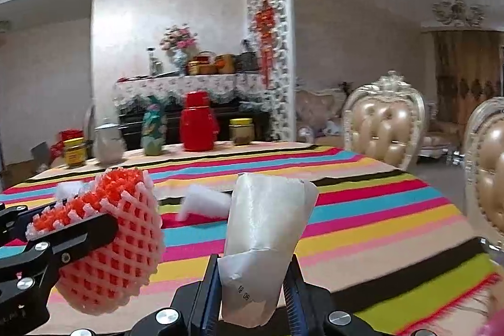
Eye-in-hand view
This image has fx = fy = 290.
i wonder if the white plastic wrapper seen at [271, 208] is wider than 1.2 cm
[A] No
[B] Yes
B
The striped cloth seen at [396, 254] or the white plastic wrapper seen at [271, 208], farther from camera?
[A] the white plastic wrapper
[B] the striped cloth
B
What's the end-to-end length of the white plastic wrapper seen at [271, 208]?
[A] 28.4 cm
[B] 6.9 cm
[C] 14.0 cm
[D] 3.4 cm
B
